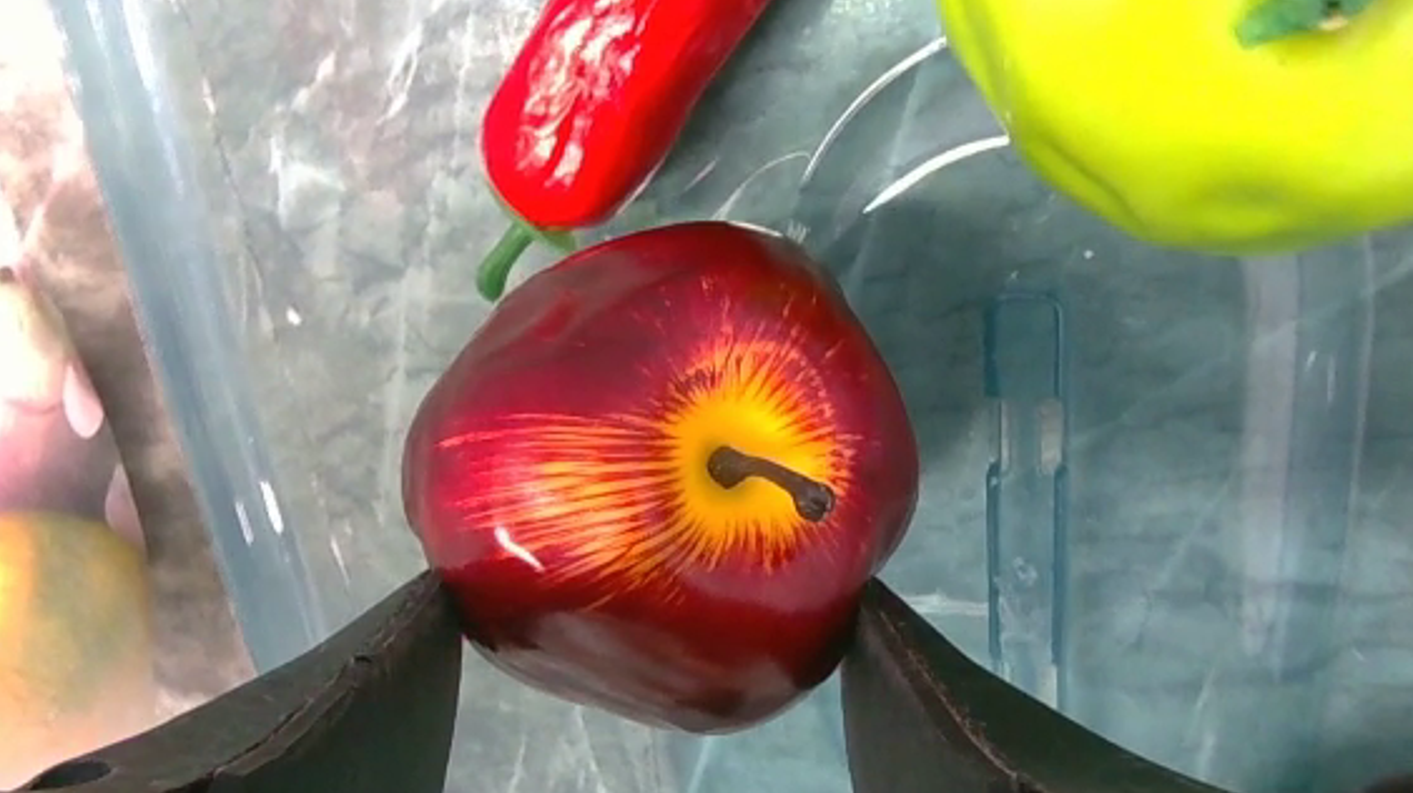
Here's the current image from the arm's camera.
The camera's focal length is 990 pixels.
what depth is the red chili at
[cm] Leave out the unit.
15.7
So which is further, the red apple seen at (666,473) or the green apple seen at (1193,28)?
red apple
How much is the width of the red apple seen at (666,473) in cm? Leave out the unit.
6.6
